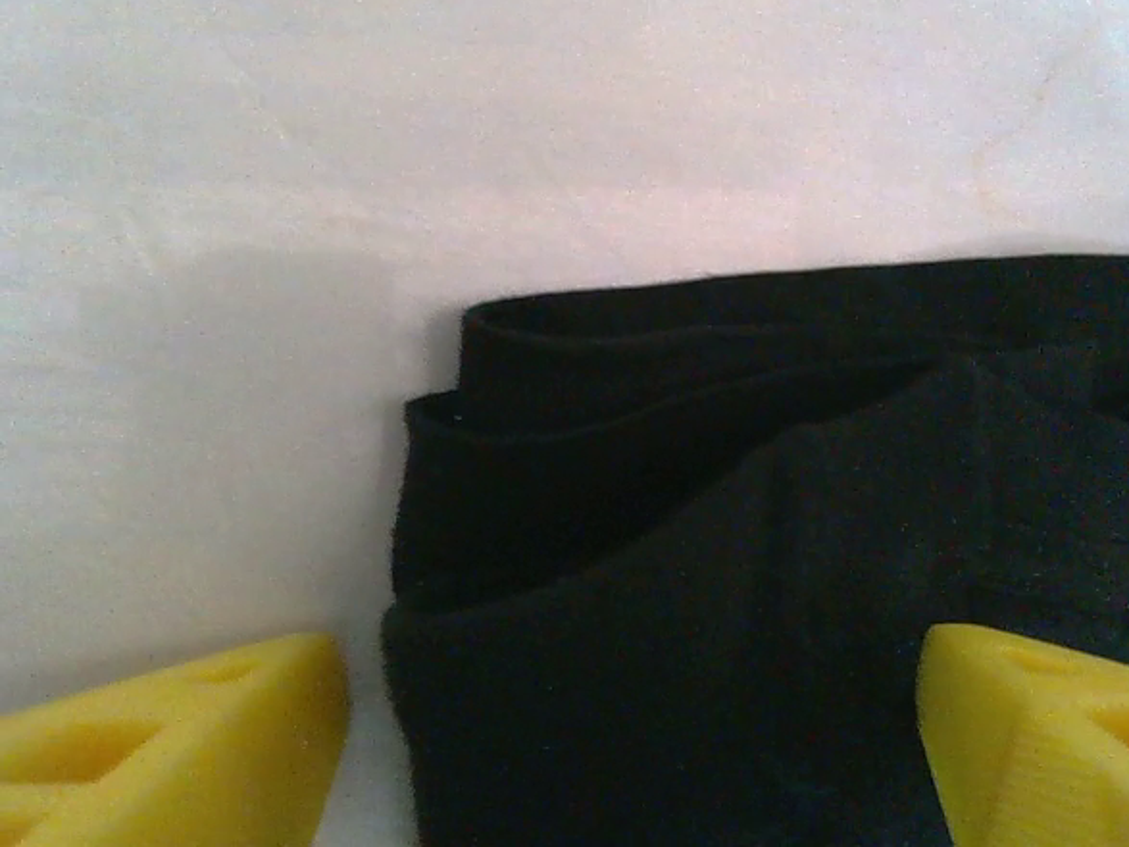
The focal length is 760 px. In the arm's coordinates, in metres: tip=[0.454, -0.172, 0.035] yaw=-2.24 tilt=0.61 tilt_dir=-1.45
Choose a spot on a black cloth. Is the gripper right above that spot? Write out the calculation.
Black cloth: pixel (699, 505)
Spot straight below the gripper: (629, 665)
Gap right in the image ≈ 0.009 m
Gap up in the image ≈ 0.020 m
Image right, in the arm's axes = (cos(yaw), sin(yaw)) = (cos(-2.24), sin(-2.24)) = (-0.620, -0.784)
Image up, in the arm's axes = (-sin(yaw), cos(yaw)) = (0.784, -0.620)
Move = gap right · image right + gap up · image up = 0.009 · (-0.620, -0.784) + 0.020 · (0.784, -0.620) = (0.010, -0.019) m
New position = tip + move = (0.454, -0.172) + (0.010, -0.019) = (0.464, -0.191) m
Length of the move = √(0.010² + (-0.019)²) = 0.021 m
Lined up (within 0.02 m)? 0.021 ≥ 0.02, so no
